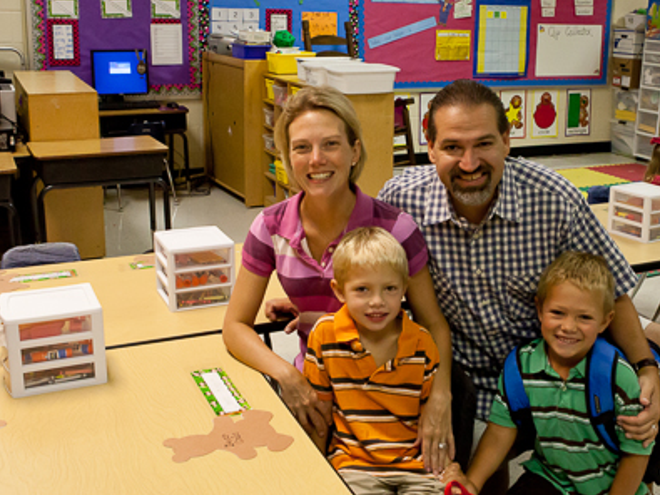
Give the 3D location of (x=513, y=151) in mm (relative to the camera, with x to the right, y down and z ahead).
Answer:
(1921, -1004, 8612)

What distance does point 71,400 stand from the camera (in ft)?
6.57

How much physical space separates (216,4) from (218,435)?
5827 millimetres

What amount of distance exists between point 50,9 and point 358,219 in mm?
5242

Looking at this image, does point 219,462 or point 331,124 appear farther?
point 331,124

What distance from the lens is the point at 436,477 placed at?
2053 mm

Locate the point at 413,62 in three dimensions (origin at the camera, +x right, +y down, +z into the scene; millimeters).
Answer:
(805, -1780, 7999)

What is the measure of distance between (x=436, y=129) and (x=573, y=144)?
285 inches

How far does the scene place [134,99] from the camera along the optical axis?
7044mm

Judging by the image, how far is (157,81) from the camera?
23.4 feet

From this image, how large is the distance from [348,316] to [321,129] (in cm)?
49

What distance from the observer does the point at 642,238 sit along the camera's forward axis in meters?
3.31

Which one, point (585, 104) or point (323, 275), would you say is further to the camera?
point (585, 104)

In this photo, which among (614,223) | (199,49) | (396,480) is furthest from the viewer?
(199,49)

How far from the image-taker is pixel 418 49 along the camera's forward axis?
314 inches

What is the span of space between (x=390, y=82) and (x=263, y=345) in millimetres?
3663

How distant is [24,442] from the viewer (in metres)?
1.82

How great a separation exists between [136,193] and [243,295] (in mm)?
5207

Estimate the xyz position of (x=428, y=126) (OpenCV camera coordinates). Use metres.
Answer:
(0.27, -0.33, 2.27)

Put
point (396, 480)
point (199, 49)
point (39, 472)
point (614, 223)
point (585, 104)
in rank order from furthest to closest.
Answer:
point (585, 104) > point (199, 49) > point (614, 223) > point (396, 480) > point (39, 472)

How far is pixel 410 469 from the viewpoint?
2072mm

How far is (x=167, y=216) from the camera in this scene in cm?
528

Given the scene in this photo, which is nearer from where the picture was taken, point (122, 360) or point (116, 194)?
point (122, 360)
